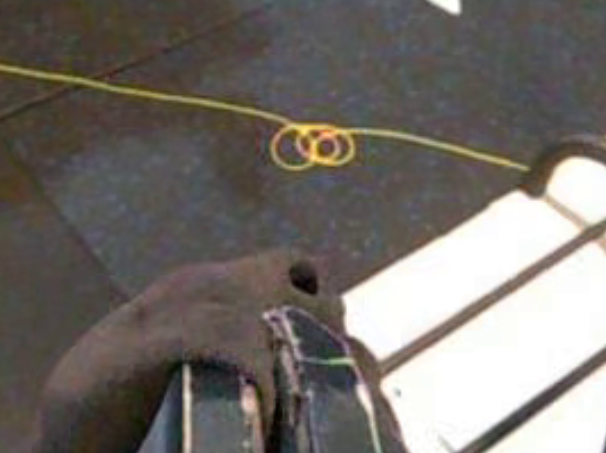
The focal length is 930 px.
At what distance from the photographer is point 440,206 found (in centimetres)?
114.8

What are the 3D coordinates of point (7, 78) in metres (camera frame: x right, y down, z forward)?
(-0.392, -0.197, 1.193)

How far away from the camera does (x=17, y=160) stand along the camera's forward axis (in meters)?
1.112

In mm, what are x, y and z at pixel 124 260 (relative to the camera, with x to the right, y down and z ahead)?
(-206, 39, 1043)

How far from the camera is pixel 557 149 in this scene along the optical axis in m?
1.126

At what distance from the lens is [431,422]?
0.985m

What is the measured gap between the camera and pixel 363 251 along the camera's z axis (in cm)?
109.2

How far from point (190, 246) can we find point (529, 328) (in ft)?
1.283

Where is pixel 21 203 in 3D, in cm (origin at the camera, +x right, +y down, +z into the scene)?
(-33.5, -2.7, 107.1)

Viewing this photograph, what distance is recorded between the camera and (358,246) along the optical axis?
1096 millimetres

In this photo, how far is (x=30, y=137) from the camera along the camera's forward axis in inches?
44.69

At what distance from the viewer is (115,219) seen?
42.35 inches

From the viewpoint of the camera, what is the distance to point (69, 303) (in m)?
0.998

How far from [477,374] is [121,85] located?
580mm

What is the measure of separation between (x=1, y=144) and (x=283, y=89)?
0.376m

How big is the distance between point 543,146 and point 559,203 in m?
0.095
